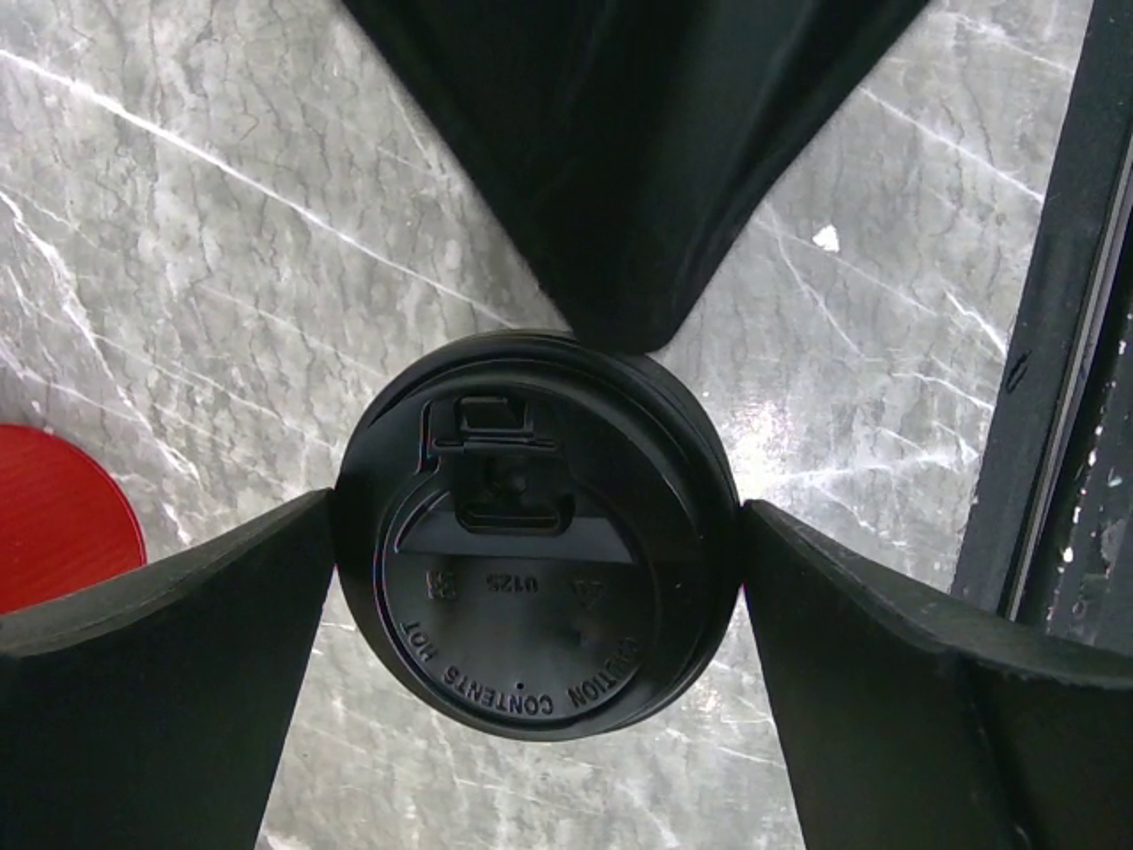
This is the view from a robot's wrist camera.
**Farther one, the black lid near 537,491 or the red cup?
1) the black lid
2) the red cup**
2

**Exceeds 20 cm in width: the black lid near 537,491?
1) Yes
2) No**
2

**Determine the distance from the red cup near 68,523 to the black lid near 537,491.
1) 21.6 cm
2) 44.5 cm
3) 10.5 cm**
1

